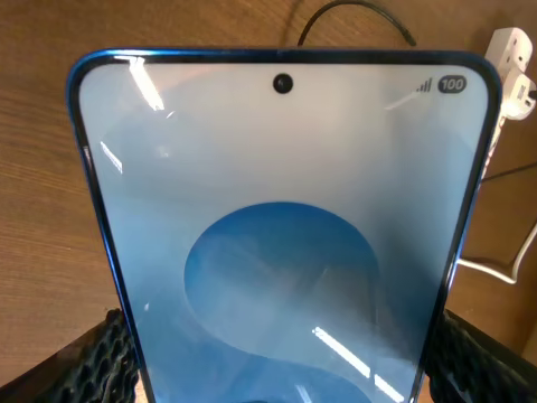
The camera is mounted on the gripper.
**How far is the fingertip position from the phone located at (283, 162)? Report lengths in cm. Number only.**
4.8

